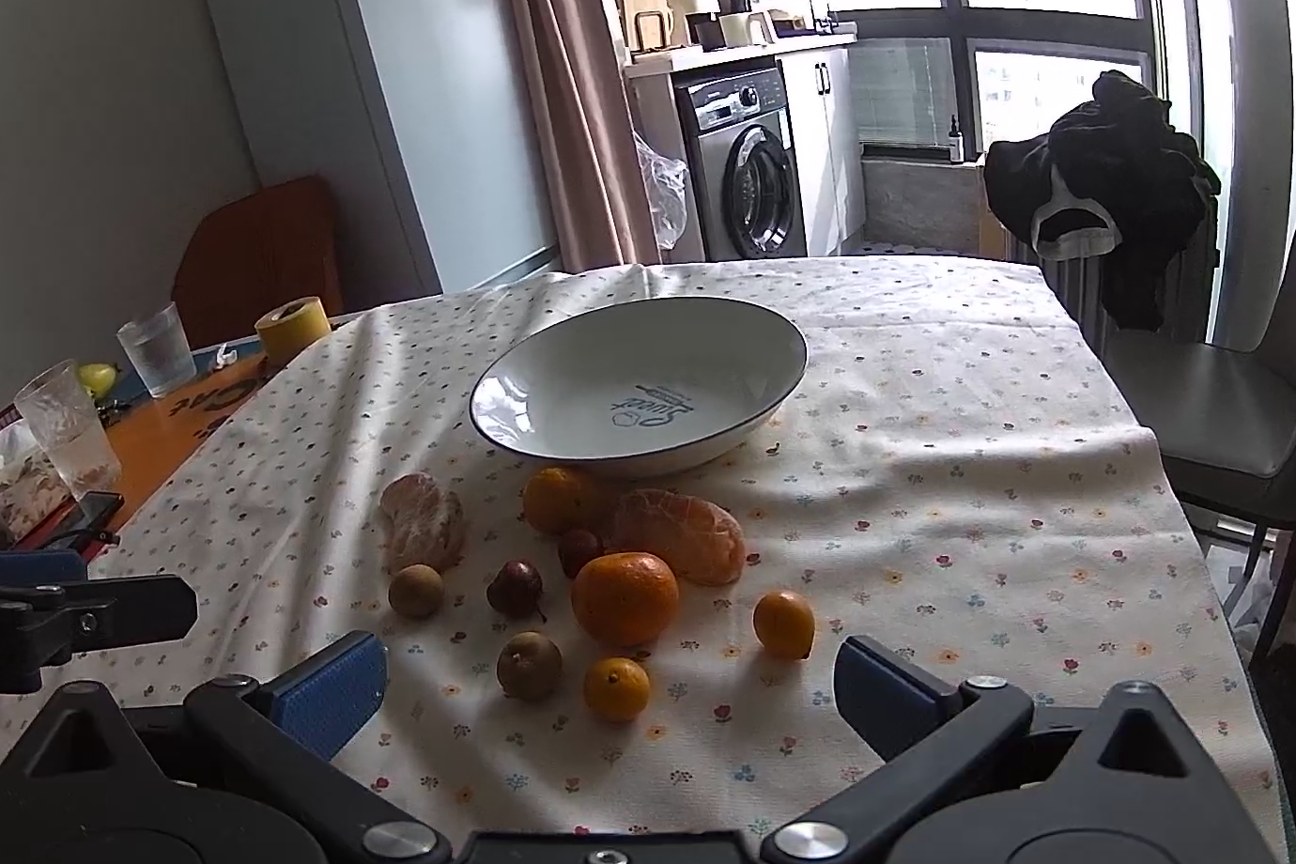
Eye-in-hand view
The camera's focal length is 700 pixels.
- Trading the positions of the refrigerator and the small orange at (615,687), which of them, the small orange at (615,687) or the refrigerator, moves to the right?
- the refrigerator
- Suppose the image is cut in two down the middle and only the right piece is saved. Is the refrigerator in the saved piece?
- no
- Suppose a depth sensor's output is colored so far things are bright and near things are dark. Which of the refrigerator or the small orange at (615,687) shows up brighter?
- the refrigerator
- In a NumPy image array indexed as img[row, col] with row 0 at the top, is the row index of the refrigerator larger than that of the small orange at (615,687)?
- no
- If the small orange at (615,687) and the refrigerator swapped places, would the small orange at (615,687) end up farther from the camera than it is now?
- yes
